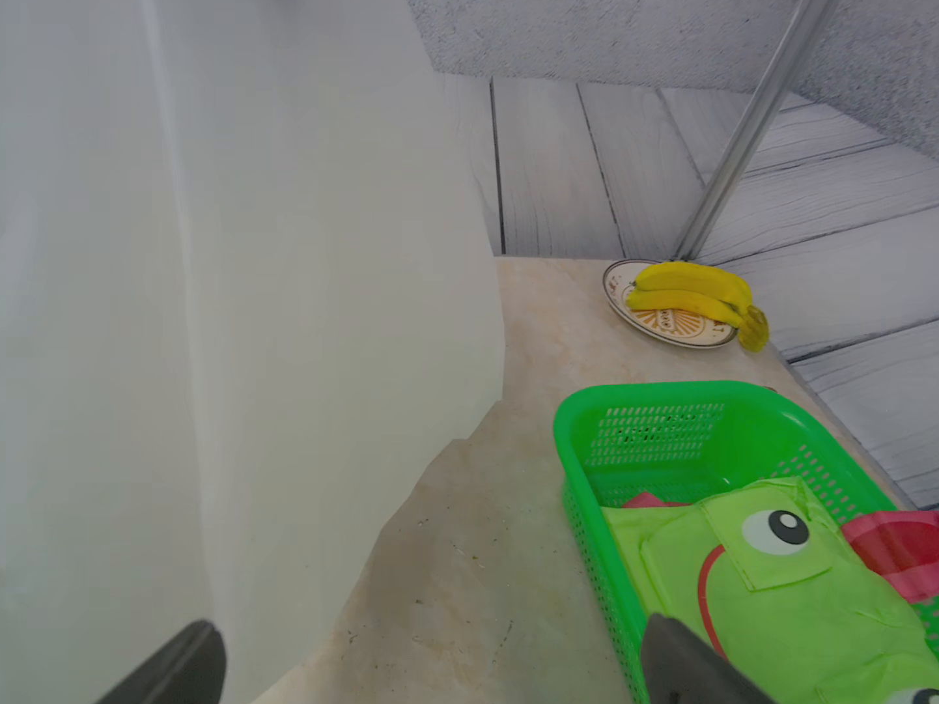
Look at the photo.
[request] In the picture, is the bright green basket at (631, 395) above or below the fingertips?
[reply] In the picture, the bright green basket at (631, 395) is above the fingertips.
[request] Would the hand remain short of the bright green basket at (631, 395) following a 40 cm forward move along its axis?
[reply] no
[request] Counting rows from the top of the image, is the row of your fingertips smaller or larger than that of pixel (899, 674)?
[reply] The row number is smaller for the fingertips.
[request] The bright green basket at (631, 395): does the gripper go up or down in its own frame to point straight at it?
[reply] To aim directly at the bright green basket at (631, 395), the end effector must shift, in its own frame, down.
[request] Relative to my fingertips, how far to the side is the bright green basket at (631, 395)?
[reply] For the bright green basket at (631, 395): 17.7 cm to the right.
